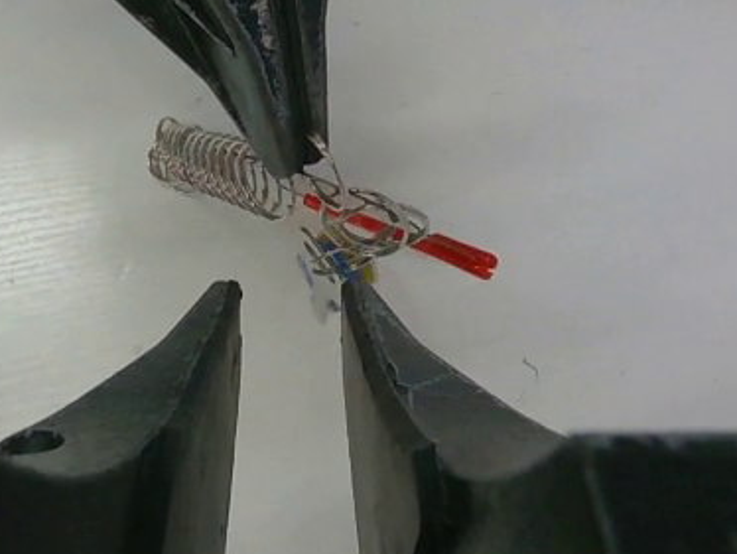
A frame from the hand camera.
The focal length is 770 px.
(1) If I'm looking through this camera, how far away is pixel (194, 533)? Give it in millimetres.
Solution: 85 mm
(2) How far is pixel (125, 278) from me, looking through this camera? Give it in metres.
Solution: 0.29 m
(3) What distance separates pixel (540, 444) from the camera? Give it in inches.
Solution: 3 in
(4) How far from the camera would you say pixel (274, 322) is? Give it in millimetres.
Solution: 306 mm
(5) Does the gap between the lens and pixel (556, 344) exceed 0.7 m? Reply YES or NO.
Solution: NO
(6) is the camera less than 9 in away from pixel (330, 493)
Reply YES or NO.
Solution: NO
